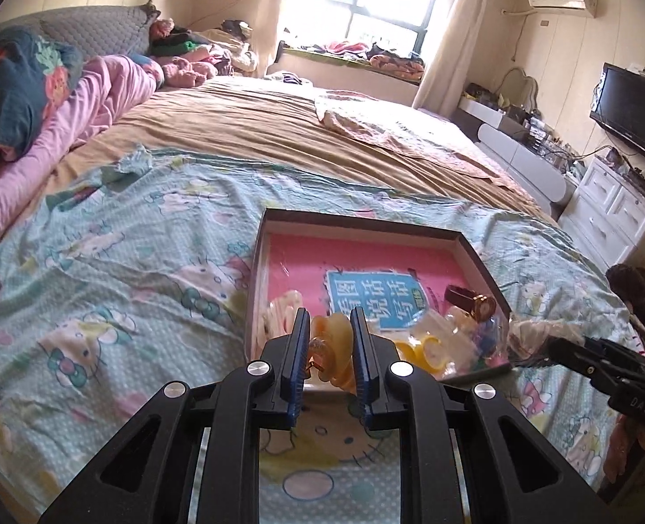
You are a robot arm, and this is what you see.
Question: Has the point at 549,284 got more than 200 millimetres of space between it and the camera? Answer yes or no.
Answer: yes

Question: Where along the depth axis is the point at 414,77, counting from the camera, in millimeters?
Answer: 2227 millimetres

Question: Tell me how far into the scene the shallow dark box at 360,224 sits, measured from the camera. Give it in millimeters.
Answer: 367 millimetres

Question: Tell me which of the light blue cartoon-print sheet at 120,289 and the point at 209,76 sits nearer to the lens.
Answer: the light blue cartoon-print sheet at 120,289

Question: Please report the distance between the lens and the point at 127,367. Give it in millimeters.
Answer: 176 millimetres

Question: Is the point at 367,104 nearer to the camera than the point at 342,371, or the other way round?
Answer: the point at 342,371

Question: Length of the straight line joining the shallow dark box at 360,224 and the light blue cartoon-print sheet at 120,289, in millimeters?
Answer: 313 millimetres

